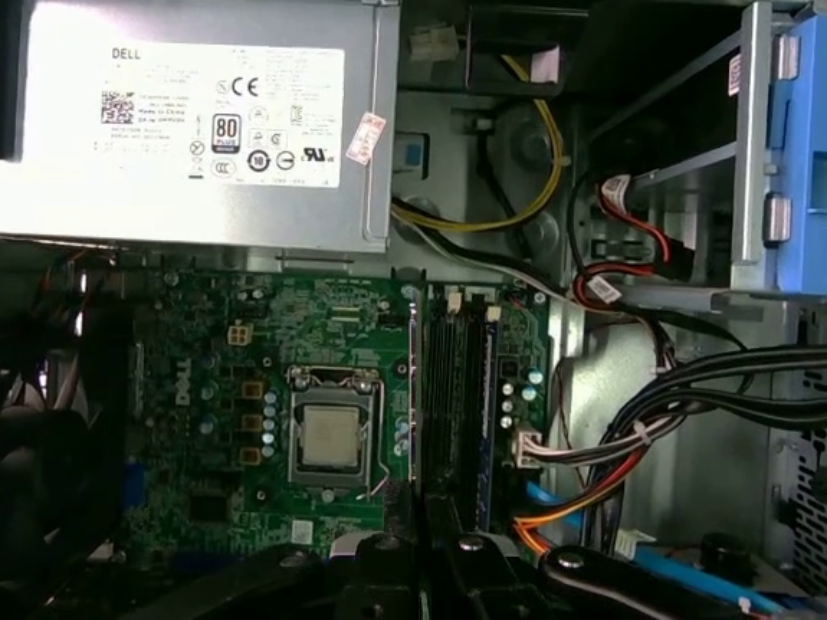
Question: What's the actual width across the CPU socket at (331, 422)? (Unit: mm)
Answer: About 45 millimetres, judging by the image.

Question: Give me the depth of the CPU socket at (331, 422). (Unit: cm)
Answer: That's 31.0 centimetres.

